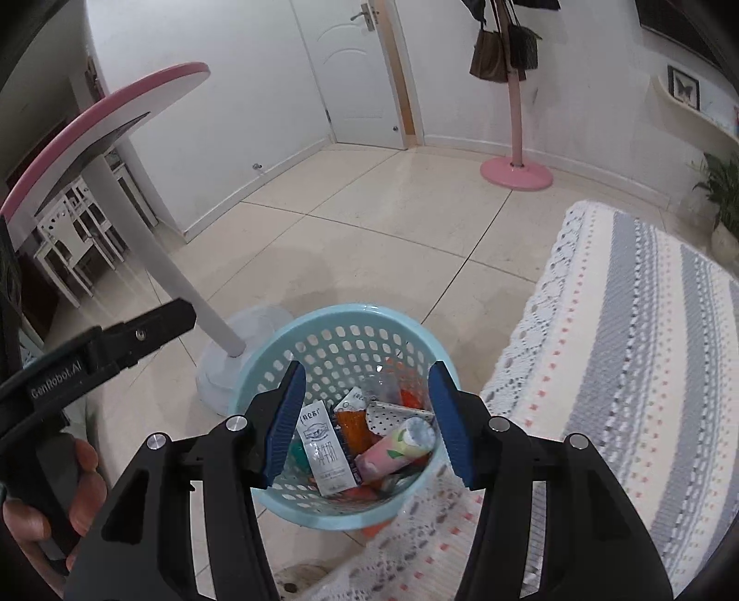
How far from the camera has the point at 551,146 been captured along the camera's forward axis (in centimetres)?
109.5

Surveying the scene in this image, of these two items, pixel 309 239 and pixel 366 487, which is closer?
pixel 366 487

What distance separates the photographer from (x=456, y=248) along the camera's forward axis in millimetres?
909

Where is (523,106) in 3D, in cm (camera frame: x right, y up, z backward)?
(78.2, 98.8, -104.7)

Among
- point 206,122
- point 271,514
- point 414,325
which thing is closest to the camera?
point 414,325

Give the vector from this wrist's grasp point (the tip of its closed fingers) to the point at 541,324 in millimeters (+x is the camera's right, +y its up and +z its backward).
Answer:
(149, 15, -88)

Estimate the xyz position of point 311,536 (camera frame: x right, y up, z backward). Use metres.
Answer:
(-0.122, -0.500, -0.439)

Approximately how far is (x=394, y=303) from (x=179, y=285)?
0.571 m

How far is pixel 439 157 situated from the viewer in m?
1.449

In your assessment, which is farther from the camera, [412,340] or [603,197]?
[603,197]

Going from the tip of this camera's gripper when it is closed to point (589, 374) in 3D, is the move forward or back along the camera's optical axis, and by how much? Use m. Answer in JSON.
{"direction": "forward", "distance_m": 0.045}

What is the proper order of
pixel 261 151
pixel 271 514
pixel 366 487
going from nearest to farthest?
pixel 366 487
pixel 271 514
pixel 261 151

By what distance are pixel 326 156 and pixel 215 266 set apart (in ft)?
3.872

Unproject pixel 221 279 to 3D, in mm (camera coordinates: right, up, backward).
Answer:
(-651, 94, -1132)

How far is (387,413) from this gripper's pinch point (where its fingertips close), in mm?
269

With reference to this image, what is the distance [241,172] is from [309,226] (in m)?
0.921

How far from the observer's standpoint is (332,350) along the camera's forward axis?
0.417 metres

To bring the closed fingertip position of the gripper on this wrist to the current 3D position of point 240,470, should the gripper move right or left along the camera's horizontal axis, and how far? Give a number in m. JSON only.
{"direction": "left", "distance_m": 0.035}

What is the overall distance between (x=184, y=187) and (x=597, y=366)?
1985 millimetres

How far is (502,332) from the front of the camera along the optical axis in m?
0.669

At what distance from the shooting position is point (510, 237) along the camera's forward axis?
888 millimetres

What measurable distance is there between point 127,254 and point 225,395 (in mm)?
2438

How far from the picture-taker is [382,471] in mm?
333

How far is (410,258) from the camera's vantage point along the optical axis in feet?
3.031

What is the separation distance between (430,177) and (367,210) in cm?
38.5

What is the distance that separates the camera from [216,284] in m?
1.113

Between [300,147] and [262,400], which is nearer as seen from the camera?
[262,400]
